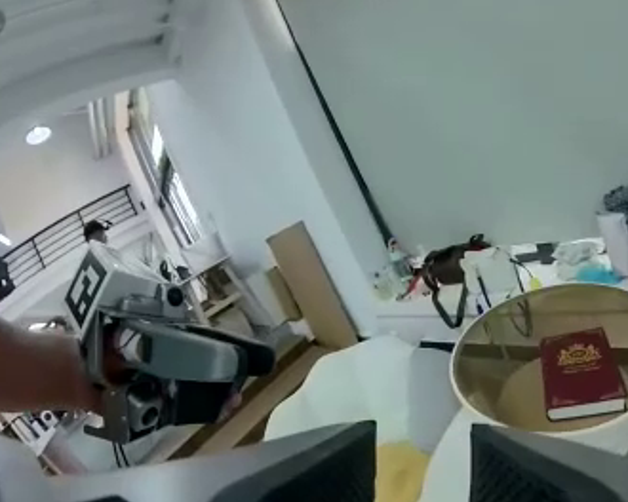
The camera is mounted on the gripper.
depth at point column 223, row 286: 2.79 m
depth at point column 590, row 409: 0.30 m
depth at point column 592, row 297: 0.65 m
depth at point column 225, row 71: 1.92 m
